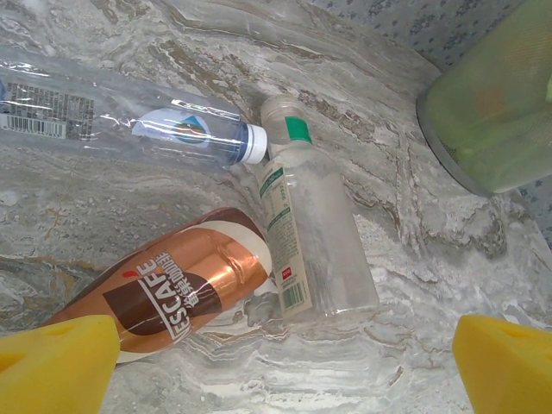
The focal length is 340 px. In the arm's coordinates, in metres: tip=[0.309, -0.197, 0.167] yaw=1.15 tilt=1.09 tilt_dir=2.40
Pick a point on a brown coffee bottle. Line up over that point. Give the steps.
Brown coffee bottle: pixel (164, 291)
Going straight down, the gripper lands at: (156, 376)
Offset right in the image ≈ -0.016 m, ignoring height (the point only appears right of the landing spot because of the viewpoint)
Offset up in the image ≈ 0.035 m
Image right, in the arm's axes = (cos(yaw), sin(yaw)) = (cos(1.15), sin(1.15)) = (0.408, 0.913)
Image up, in the arm's axes = (-sin(yaw), cos(yaw)) = (-0.913, 0.408)
Move = offset right * image right + offset up * image up = -0.016 * (0.408, 0.913) + 0.035 * (-0.913, 0.408) = (-0.038, 0.000) m
Target = tip + move = (0.309, -0.197) + (-0.038, 0.000) = (0.271, -0.197) m
Length of the move = sqrt((-0.038)^2 + 0.000^2) = 0.038 m
Lined up before the move (within 0.02 m)? 0.038 >= 0.02, so no
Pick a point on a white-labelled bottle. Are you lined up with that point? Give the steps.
White-labelled bottle: pixel (323, 275)
Going straight down, the gripper lands at: (156, 376)
Offset right in the image ≈ 0.088 m
Offset up in the image ≈ 0.063 m
Image right, in the arm's axes = (cos(yaw), sin(yaw)) = (cos(1.15), sin(1.15)) = (0.408, 0.913)
Image up, in the arm's axes = (-sin(yaw), cos(yaw)) = (-0.913, 0.408)
Move = offset right * image right + offset up * image up = 0.088 * (0.408, 0.913) + 0.063 * (-0.913, 0.408) = (-0.022, 0.106) m
Target = tip + move = (0.309, -0.197) + (-0.022, 0.106) = (0.287, -0.091) m
Length of the move = sqrt((-0.022)^2 + 0.106^2) = 0.108 m
Lined up (within 0.02 m)? 0.108 >= 0.02, so no
